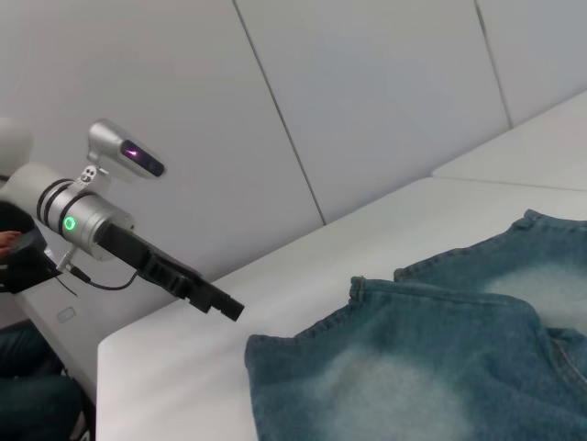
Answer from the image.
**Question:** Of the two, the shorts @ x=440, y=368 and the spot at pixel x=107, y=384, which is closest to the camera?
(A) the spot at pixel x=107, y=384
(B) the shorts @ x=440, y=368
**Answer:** B

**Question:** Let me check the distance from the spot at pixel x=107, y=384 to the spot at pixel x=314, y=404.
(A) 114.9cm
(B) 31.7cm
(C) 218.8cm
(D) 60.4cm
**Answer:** B

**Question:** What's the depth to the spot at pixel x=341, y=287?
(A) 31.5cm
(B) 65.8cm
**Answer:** B

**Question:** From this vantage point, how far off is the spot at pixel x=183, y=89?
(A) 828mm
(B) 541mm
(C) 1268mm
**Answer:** A

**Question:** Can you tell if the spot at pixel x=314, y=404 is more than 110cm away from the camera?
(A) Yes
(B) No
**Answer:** B

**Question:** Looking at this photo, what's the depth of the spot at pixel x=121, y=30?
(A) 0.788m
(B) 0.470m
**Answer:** A

